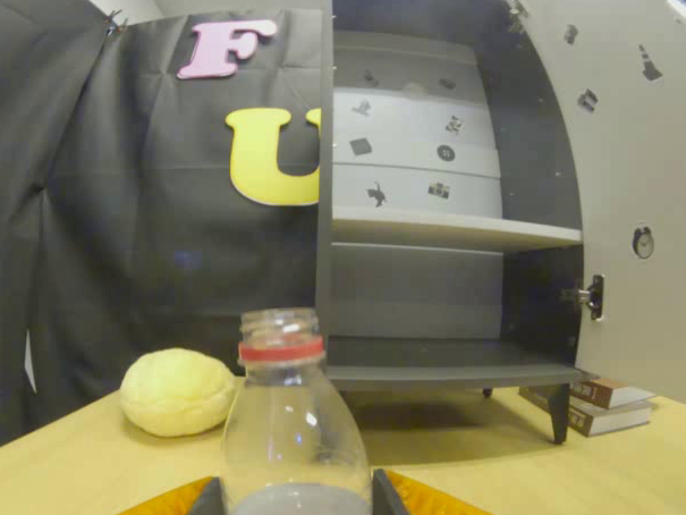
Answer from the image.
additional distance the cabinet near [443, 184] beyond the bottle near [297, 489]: 609 millimeters
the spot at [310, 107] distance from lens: 887 millimeters
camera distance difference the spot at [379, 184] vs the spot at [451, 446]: 250 millimeters
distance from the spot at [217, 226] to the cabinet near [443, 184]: 508 millimeters
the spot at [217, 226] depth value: 798 millimeters
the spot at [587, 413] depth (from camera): 449 millimeters
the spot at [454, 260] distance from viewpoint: 676 millimeters
